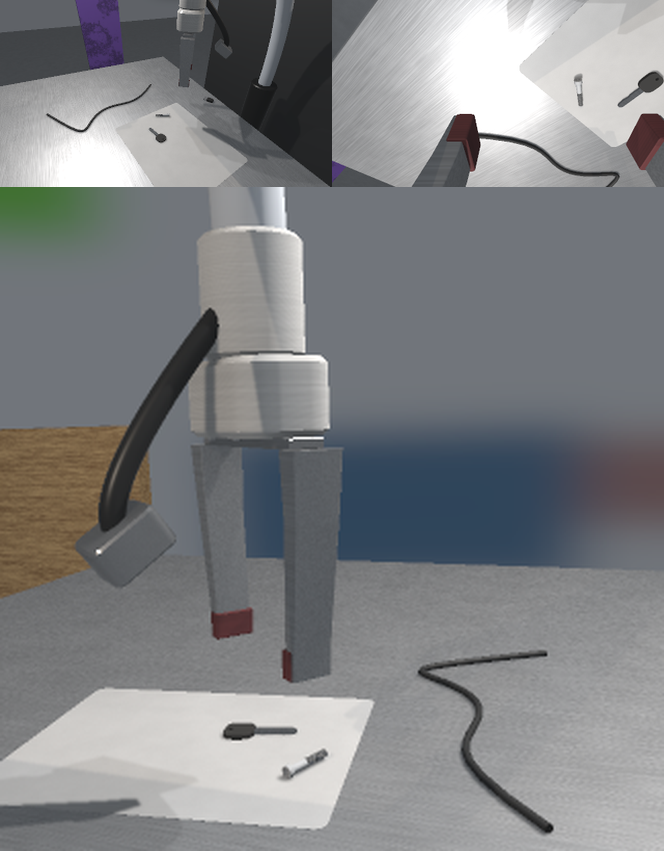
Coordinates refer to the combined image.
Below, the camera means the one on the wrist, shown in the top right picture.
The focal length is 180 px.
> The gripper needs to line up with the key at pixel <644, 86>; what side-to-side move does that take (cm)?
12.8 to the right
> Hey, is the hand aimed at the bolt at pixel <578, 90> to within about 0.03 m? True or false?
False
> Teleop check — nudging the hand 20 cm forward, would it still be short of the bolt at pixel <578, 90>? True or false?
False
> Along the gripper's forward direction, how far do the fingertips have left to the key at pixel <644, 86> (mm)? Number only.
106
